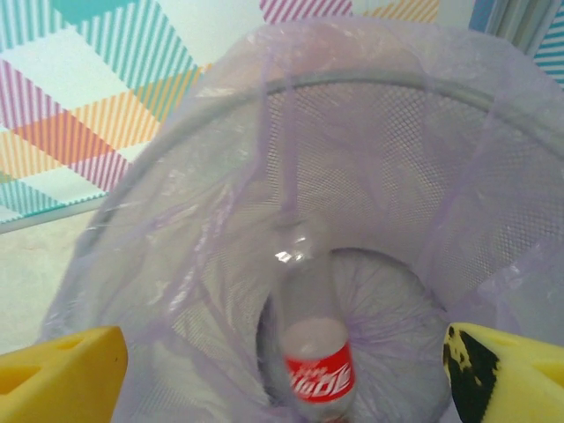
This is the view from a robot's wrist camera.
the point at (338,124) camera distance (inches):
7
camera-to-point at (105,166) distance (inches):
21
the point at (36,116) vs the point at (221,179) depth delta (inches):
9
